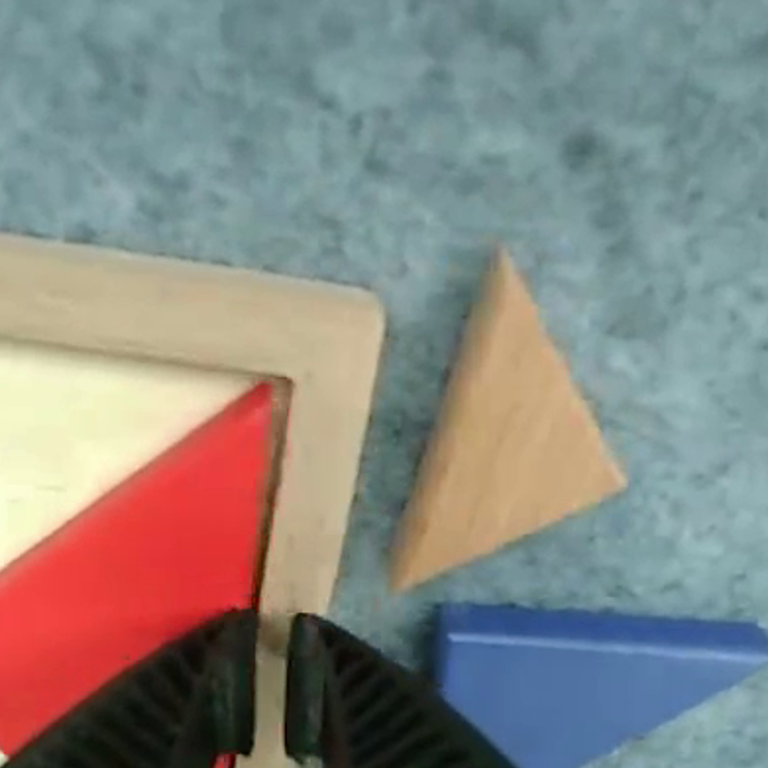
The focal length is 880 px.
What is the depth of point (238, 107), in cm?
9.7
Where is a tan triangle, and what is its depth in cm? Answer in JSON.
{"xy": [499, 437], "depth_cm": 10.7}
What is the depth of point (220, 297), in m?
0.099
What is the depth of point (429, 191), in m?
0.102
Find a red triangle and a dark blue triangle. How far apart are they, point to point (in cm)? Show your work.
Red triangle: at (118, 572), depth ≈ 11.7 cm
Dark blue triangle: at (580, 676), depth ≈ 12.5 cm
Offset in the image plane ≈ 6.5 cm
Depth offset = 12.5 − 11.7 = 0.8 cm
Distance = √(offset in the image plane² + depth offset²) = √(6.5² + 0.8²) = 6.5 cm
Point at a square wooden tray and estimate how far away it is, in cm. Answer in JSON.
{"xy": [14, 274], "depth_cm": 9.6}
